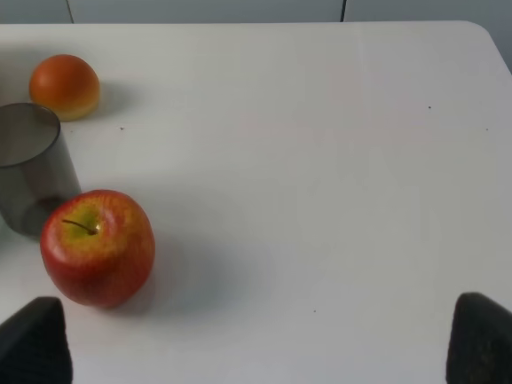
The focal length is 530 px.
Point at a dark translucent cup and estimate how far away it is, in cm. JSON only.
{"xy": [21, 167], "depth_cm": 37.5}
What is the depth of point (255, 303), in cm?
40.1
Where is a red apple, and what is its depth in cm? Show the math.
Location: (97, 247)
Edge pixels: (74, 198), (125, 301)
Span in pixels = √((125 − 74)² + (301 − 198)²) = 115 px
Real span ≈ 8.2 cm
Depth = focal length × real span ÷ span in pixels = 530 × 8.2 ÷ 115 = 37.8 cm
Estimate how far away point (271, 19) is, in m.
0.789
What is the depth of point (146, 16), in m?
0.801
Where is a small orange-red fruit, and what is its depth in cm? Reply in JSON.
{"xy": [66, 87], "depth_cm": 51.7}
